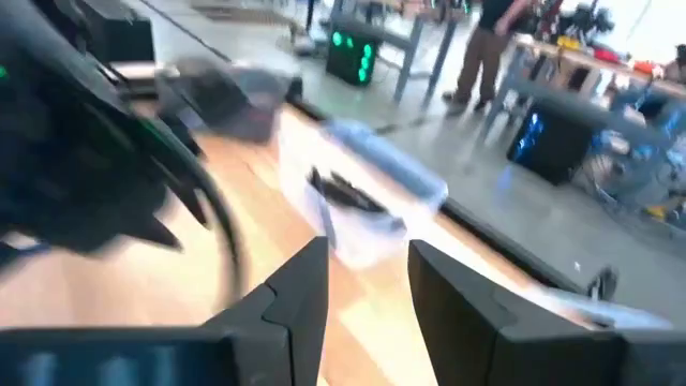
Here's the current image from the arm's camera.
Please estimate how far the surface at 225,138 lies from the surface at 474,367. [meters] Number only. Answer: 0.569
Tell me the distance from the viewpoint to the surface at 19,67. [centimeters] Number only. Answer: 14.3
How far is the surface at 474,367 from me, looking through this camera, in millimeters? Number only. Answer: 67
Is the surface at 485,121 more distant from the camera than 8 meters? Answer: no
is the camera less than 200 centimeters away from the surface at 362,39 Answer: no
